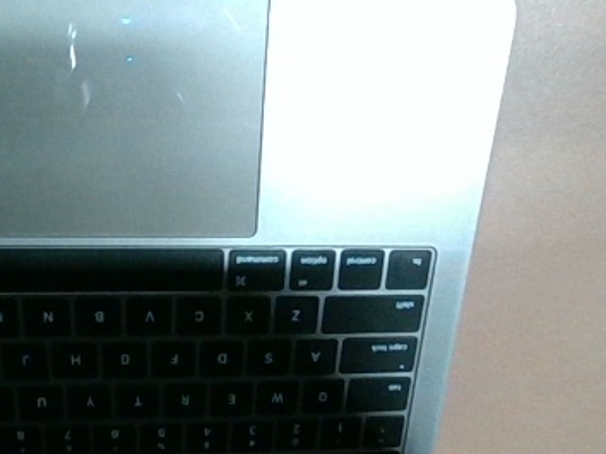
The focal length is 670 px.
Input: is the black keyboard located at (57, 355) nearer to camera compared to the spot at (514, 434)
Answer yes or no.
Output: yes
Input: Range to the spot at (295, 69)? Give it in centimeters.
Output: 22.8
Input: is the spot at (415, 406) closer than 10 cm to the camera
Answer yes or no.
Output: no
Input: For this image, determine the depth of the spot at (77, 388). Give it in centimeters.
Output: 24.3
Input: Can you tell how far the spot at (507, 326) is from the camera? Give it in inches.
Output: 11.2
